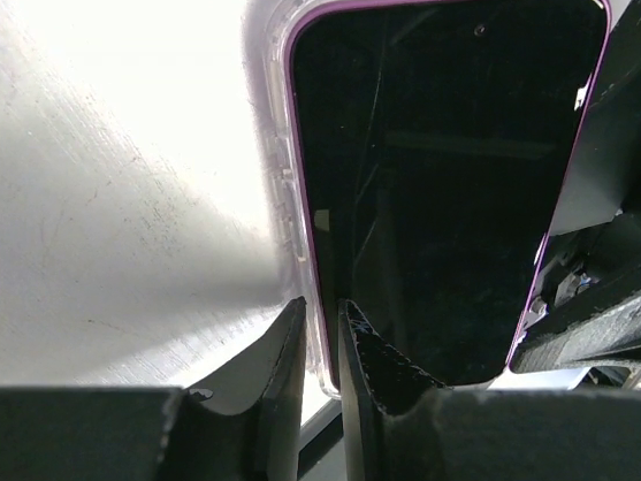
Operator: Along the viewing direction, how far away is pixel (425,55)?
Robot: 113 mm
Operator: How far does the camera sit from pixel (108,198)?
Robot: 96 mm
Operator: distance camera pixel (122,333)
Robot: 114 mm
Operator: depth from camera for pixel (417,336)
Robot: 171 mm
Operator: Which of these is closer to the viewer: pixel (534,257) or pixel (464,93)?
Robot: pixel (464,93)
